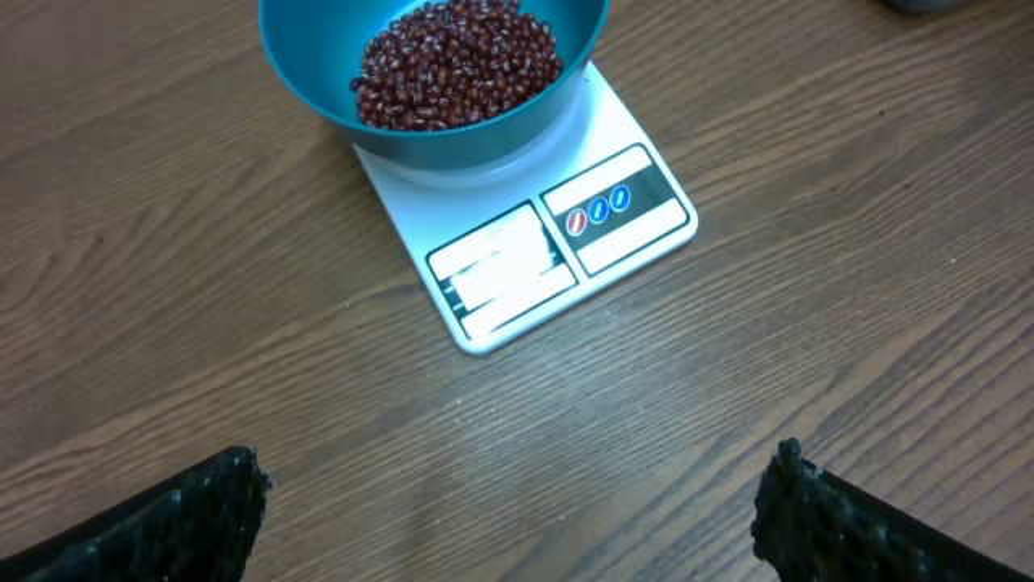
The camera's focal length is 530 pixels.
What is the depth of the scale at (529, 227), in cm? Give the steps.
Physical span ≈ 15.1 cm
Edge pixels: (410, 256), (643, 132)
Span in the image = √((643 - 410)² + (256 - 132)²) = 264 px
Distance = focal length × physical span / span in the image = 530 × 15.1 / 264 = 30.3 cm
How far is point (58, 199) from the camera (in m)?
0.35
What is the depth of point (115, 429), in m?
0.30
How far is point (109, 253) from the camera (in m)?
0.33
